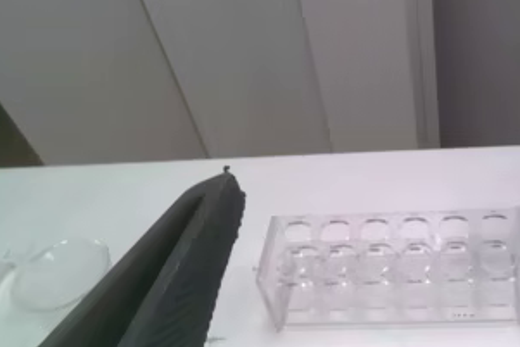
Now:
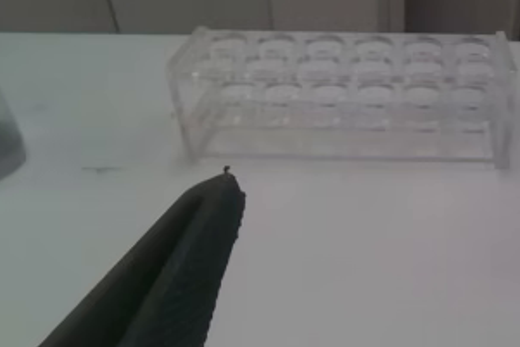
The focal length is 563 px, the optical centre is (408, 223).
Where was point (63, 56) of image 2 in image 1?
[152, 192]
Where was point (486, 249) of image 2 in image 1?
out of view
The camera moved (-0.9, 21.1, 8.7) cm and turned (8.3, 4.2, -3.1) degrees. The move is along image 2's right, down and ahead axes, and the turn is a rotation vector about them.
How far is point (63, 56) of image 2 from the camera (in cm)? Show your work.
Same point in image 1: (152, 192)
Lens distortion: small
Without the rotation = (152, 192) rotated by (-8.3, -4.2, 3.1) degrees = (100, 259)
Parallax in y = 259 − 56 = 203 px
Pixels from centre = 259 − 223 = 36 px
Depth = (focal length × move down − pixels from centre × move ahead) ÷ parallax = (563 × 21.1 − 36 × 8.7) ÷ 203 = (11879.3 − 313.2) ÷ 203 = 11566.1 ÷ 203 = 57.0 cm
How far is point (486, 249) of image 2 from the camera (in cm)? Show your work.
Same point in image 1: out of view, so can't triangulate
Depth ≈ 35.0 cm
